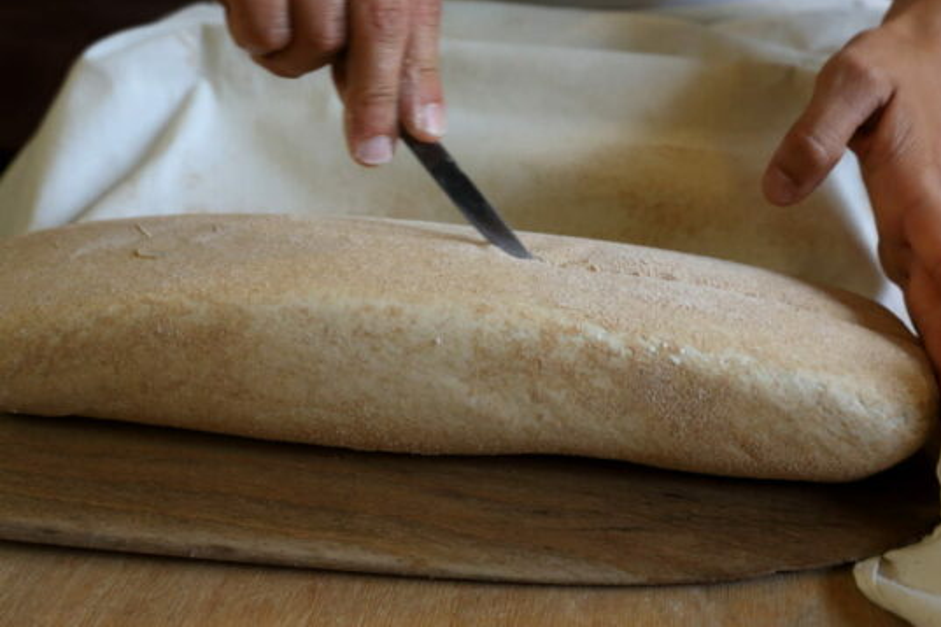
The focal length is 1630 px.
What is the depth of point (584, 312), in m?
0.63
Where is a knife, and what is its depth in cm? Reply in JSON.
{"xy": [465, 195], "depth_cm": 69.4}
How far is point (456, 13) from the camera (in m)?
0.96
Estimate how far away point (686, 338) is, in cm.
63.0
